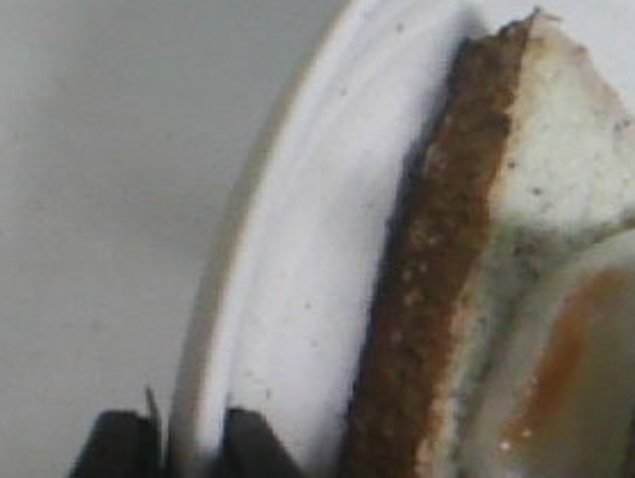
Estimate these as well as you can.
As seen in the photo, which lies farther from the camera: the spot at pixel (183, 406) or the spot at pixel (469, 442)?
The spot at pixel (469, 442), I'd say.

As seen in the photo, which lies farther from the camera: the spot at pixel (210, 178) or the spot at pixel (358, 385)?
The spot at pixel (210, 178), I'd say.

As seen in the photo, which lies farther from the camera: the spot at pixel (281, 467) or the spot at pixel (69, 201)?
The spot at pixel (69, 201), I'd say.

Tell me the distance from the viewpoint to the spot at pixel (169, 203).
I'd say 26.0 cm.

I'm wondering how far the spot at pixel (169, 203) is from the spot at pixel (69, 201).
3.1 cm

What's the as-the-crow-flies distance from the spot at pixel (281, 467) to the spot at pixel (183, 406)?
They're about 1.3 cm apart.

